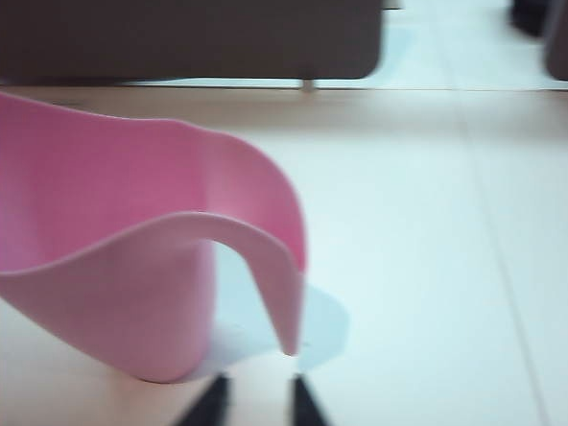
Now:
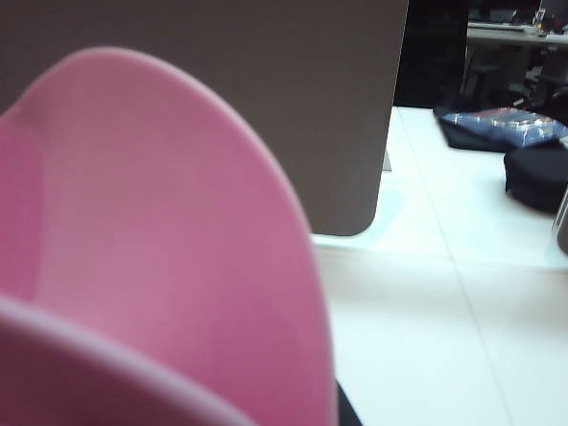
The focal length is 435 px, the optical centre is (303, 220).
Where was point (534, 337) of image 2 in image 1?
[515, 145]
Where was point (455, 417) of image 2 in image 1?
[445, 204]
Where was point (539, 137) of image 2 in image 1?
out of view
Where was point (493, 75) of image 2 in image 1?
out of view
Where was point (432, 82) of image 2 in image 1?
out of view
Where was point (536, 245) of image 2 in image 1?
[531, 68]
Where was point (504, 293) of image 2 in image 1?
[495, 113]
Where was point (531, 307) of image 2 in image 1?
[516, 123]
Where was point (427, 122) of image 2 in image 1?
out of view
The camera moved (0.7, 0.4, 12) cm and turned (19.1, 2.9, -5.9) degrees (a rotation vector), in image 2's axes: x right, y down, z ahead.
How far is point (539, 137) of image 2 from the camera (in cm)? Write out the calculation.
In image 1: out of view, so can't triangulate
Depth by eye ≈ 83.0 cm
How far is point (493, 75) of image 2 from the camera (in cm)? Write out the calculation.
In image 1: out of view, so can't triangulate
Depth by eye ≈ 255.3 cm
